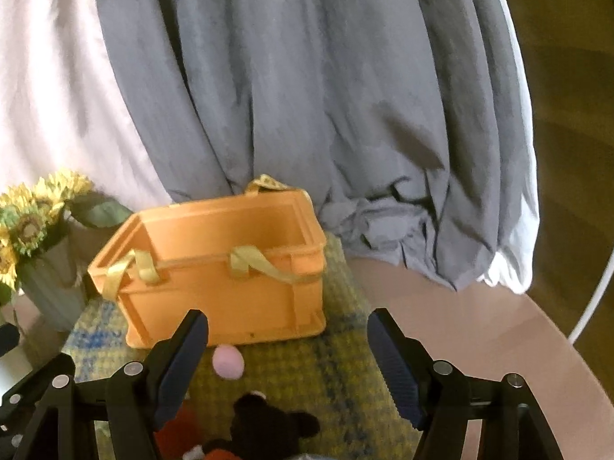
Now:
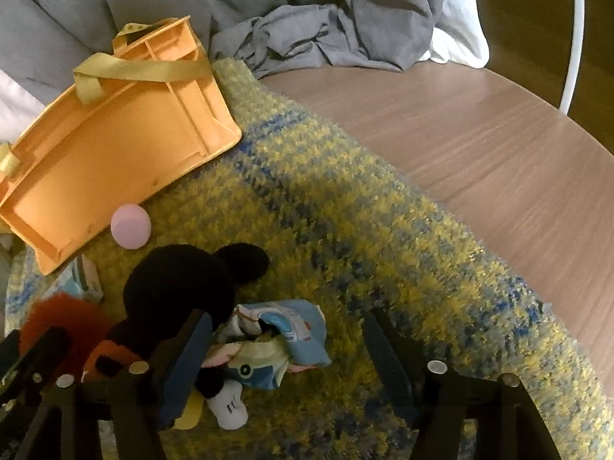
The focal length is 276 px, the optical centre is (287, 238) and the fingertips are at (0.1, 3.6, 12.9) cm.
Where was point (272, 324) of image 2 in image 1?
out of view
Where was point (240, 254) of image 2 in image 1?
[304, 418]
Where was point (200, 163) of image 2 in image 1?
[290, 337]
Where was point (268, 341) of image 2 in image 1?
out of view
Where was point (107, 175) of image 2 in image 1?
[219, 316]
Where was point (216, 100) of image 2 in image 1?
[317, 295]
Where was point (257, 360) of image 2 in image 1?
out of view
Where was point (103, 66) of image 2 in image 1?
[256, 262]
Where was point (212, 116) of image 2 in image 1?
[309, 307]
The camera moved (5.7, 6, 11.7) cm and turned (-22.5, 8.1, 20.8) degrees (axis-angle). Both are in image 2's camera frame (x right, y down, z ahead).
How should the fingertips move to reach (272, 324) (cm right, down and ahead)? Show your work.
Same point in image 1: out of view, so can't triangulate
Depth ≈ 11.4 cm
Right of the camera = (x − centre x) × depth ÷ focal length = (272 − 287) × 11.4 ÷ 276 = -0.6 cm
Down from the camera = (y − centre y) × depth ÷ focal length = (324 − 238) × 11.4 ÷ 276 = 3.6 cm
From the fingertips = (right, down, depth) − fingertips = (-0.6, 3.6, 11.4) − (0.1, 3.6, 12.9) = (-0.7, 0.0, -1.5) cm
Between the fingers? yes
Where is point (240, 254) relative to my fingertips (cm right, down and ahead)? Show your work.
Same point in image 1: (304, 418)
Lens distortion: too large to triangulate
Depth ≈ 17.0 cm
Right of the camera = (x − centre x) × depth ÷ focal length = (240 − 287) × 17.0 ÷ 276 = -2.9 cm
Down from the camera = (y − centre y) × depth ÷ focal length = (254 − 238) × 17.0 ÷ 276 = 1.0 cm
From the fingertips = (right, down, depth) − fingertips = (-2.9, 1.0, 17.0) − (0.1, 3.6, 12.9) = (-3.0, -2.6, 4.1) cm
Between the fingers? no
